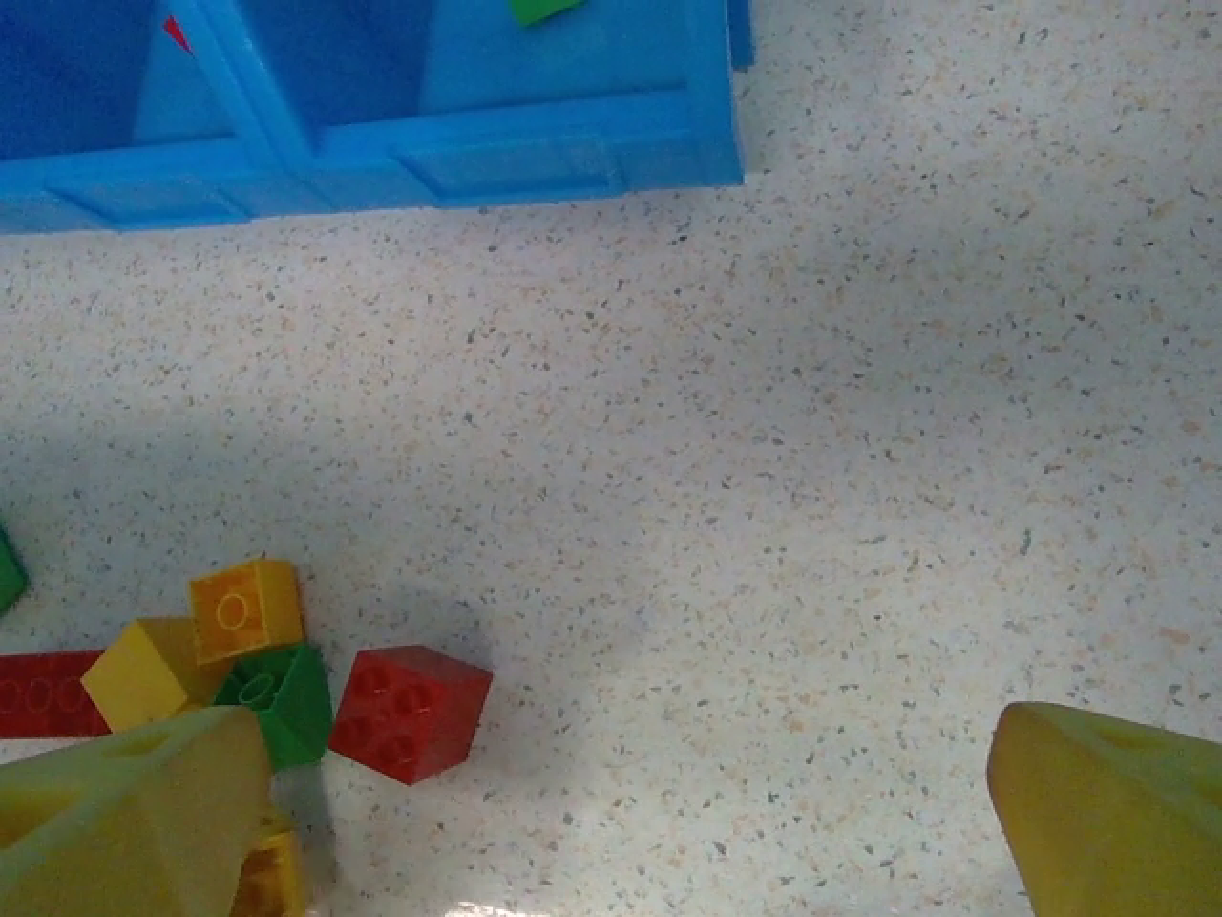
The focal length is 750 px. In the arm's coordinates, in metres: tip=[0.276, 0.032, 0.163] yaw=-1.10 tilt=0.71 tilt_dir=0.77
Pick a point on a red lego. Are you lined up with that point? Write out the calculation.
Red lego: pixel (413, 702)
Going straight down, the gripper lands at: (743, 672)
Gap right in the image ~ -0.098 m
Gap up in the image ~ -0.007 m
Image right, in the arm's axes = (cos(yaw), sin(yaw)) = (cos(-1.10), sin(-1.10)) = (0.454, -0.891)
Image up, in the arm's axes = (-sin(yaw), cos(yaw)) = (0.891, 0.454)
Move = gap right * image right + gap up * image up = -0.098 * (0.454, -0.891) + (-0.007) * (0.891, 0.454) = (-0.051, 0.084) m
Goal = tip + move = (0.276, 0.032) + (-0.051, 0.084) = (0.225, 0.116) m
Distance to move = sqrt((-0.051)**2 + 0.084**2) = 0.098 m
Lined up (within 0.02 m)? 0.098 >= 0.02, so no
